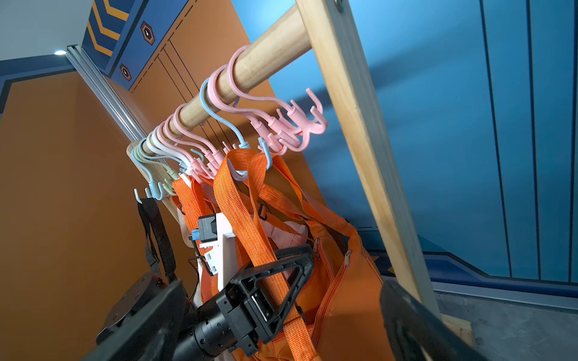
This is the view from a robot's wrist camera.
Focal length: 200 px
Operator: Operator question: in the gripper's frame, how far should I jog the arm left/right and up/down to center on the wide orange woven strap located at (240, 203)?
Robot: left by 5.2cm, then down by 4.7cm
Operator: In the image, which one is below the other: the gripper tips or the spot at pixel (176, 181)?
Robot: the gripper tips
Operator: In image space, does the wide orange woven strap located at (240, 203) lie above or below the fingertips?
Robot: above
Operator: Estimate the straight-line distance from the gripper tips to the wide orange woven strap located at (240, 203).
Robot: around 15.7cm
